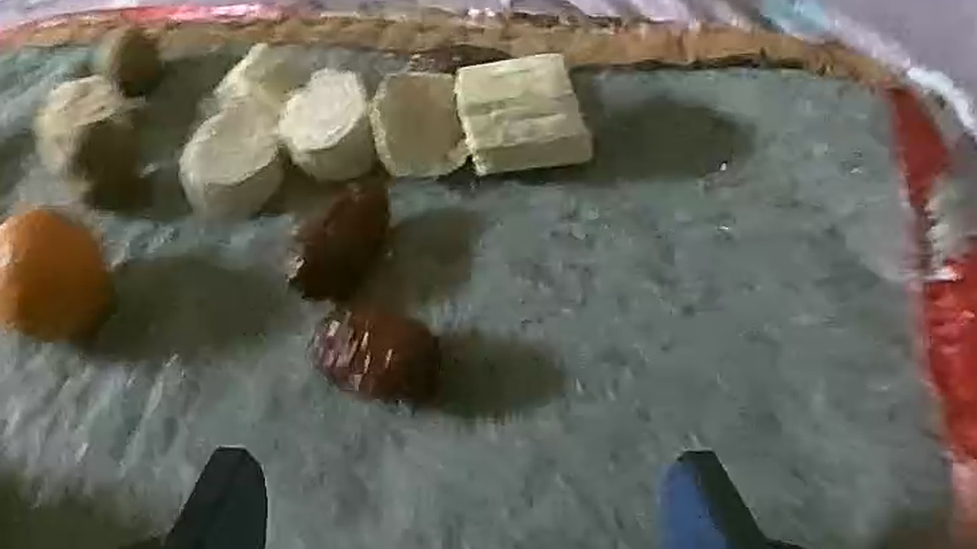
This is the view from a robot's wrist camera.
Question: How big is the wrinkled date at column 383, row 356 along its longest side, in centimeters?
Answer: around 2.7 centimeters

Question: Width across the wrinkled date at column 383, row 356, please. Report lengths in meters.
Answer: around 0.018 meters

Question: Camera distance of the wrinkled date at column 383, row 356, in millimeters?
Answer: around 163 millimeters

